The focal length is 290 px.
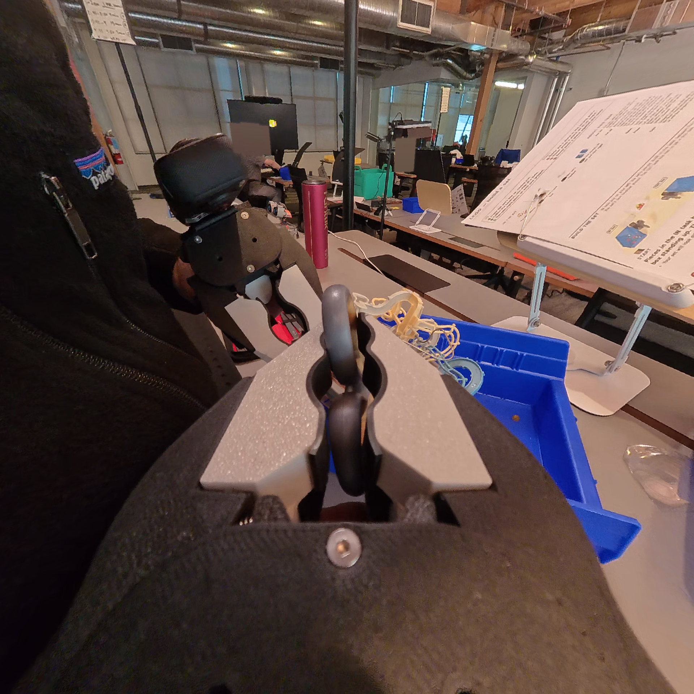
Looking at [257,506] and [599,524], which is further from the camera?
[599,524]

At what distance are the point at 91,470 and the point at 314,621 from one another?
0.172 m

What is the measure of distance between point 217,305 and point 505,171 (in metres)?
4.645

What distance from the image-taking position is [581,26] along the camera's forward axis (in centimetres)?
496.0

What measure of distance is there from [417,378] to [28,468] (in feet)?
0.567

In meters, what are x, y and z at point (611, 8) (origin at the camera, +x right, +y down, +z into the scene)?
(4.250, -5.443, 4.687)

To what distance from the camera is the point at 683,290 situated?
0.968 feet

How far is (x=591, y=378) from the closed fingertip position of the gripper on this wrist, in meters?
0.477

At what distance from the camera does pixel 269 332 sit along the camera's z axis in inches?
9.03

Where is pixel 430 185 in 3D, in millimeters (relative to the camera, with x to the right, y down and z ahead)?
(622, -1202, 2163)

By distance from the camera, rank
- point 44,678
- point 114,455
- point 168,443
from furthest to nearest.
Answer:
point 168,443
point 114,455
point 44,678

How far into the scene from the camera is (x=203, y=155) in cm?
14.4

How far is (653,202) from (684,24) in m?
7.356

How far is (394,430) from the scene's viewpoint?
2.98 inches

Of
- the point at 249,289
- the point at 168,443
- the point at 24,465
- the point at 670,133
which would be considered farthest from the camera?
the point at 670,133

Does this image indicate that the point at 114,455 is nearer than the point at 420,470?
No

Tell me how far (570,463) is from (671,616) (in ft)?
0.387

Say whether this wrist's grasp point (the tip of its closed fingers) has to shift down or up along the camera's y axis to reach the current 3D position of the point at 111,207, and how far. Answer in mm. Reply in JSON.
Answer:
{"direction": "up", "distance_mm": 80}

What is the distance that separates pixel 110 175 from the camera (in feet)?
0.664

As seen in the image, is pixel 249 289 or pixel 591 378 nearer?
pixel 249 289

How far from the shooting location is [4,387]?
12.7 cm

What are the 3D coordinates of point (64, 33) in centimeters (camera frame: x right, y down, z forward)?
(-338.7, -375.5, 348.7)

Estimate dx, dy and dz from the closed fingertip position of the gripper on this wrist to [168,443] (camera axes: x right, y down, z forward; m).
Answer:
(-0.115, 0.077, 0.035)

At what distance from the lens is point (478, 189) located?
4.071m

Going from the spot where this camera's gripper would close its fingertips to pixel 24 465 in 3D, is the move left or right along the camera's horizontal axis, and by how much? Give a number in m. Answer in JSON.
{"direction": "left", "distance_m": 0.142}

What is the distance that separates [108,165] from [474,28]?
7.484 meters

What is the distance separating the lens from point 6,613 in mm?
121
